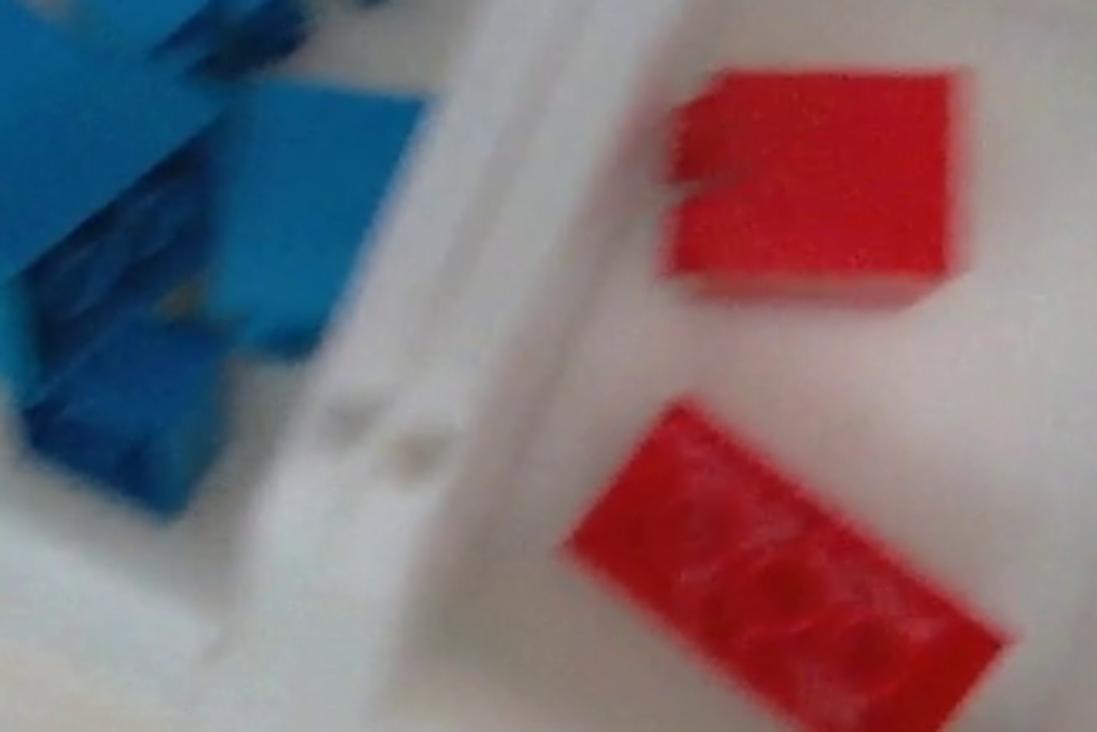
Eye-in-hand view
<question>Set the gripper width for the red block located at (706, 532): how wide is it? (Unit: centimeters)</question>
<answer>About 3.0 centimeters, judging by the image.</answer>
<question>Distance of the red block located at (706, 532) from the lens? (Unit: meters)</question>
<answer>About 0.208 meters from the camera.</answer>
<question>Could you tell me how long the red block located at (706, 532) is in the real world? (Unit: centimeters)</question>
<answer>around 6.2 centimeters</answer>
